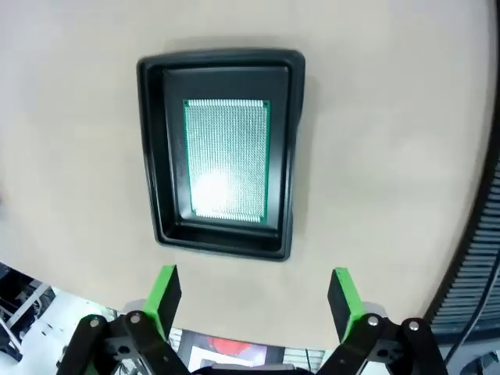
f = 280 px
I'm wondering how far the slotted rack located at x=473, y=273 is from the board located at x=227, y=160. Report lengths in cm. No need to be exact. Answer in a sentence.
Going straight from the board located at x=227, y=160 to the slotted rack located at x=473, y=273 covers 30 cm.
Hey, how wide's the board located at x=227, y=160 (cm)? No need to be exact. Answer in a sentence.
The breadth of the board located at x=227, y=160 is about 8 cm.
